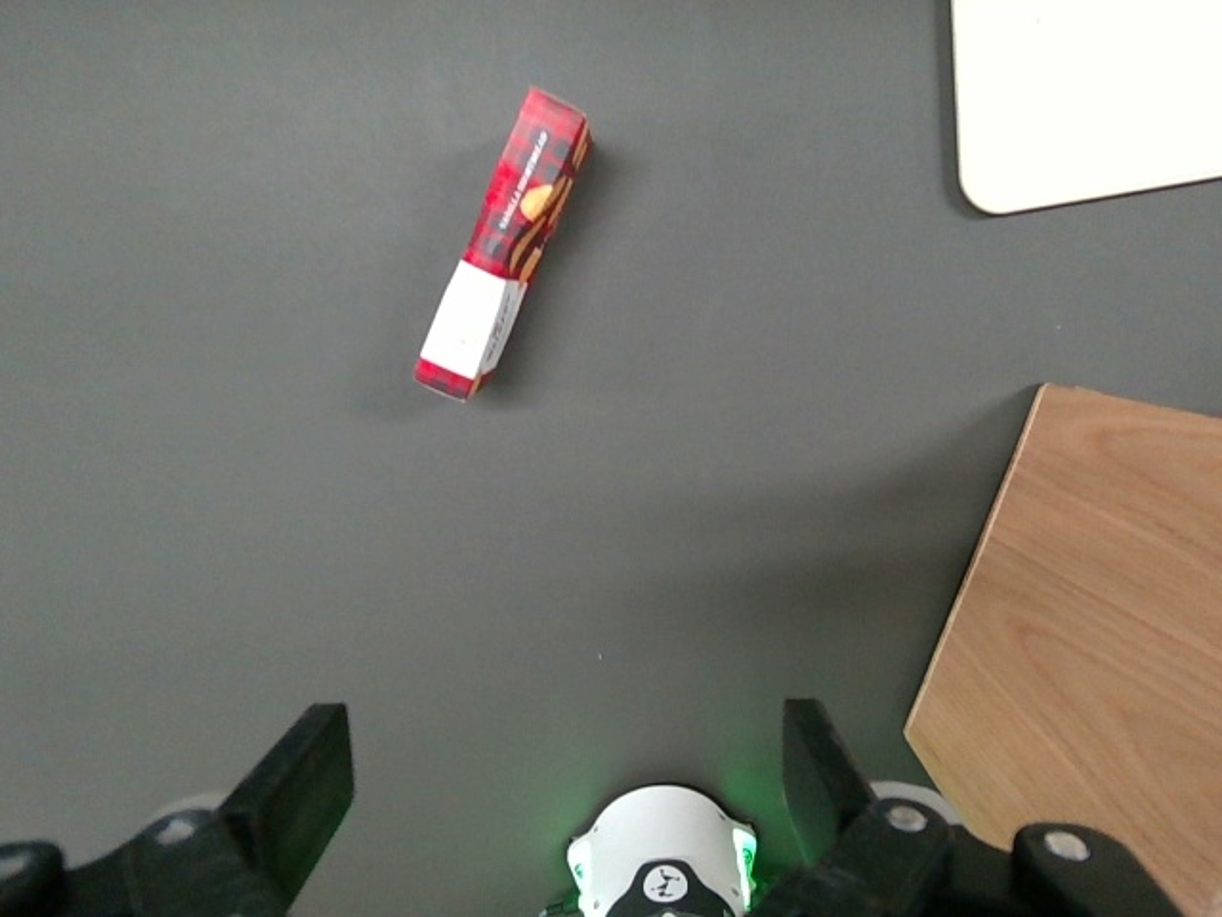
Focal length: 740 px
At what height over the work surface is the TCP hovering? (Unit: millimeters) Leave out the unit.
477
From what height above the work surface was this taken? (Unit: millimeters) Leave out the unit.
621
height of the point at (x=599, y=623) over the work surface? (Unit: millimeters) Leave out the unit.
0
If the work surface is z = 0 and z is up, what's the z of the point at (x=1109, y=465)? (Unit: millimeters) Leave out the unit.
128
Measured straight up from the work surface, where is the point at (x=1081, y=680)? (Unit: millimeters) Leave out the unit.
192
